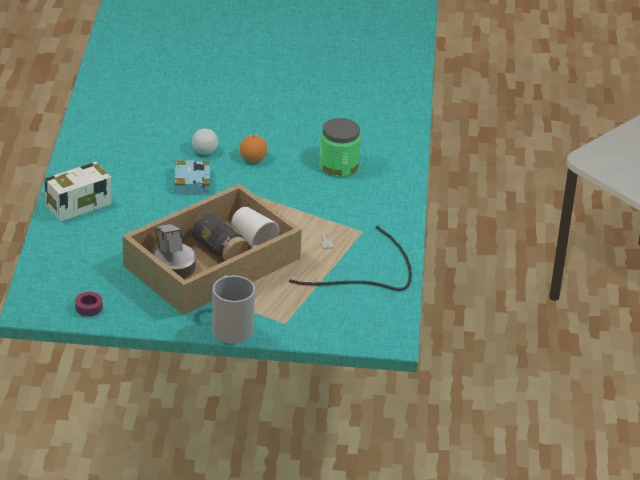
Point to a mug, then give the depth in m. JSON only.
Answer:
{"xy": [233, 309], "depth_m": 3.863}

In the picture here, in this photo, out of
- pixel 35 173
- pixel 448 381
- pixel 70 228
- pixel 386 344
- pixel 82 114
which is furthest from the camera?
pixel 35 173

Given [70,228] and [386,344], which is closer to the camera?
[386,344]

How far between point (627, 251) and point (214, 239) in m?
1.946

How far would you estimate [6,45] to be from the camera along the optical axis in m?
6.432

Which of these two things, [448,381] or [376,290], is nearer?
[376,290]

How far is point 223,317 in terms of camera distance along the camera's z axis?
3880 mm

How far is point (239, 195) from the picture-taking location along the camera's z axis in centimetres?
420.7

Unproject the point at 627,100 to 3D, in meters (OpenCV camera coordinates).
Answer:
(0.961, -0.436, 6.341)

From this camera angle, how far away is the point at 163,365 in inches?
205.60

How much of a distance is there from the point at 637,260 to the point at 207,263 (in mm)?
1926

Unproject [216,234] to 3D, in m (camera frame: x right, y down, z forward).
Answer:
(-0.209, -0.011, 4.090)

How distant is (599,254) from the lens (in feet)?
18.670

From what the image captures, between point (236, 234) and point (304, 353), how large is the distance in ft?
1.065

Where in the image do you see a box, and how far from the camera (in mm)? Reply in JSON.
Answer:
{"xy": [192, 177], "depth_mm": 4304}

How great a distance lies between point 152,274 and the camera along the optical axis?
4012mm

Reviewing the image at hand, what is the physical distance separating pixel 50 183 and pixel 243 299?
1.739 feet

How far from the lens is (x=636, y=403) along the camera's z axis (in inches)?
204.27

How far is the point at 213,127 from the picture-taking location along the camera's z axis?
451.0 cm
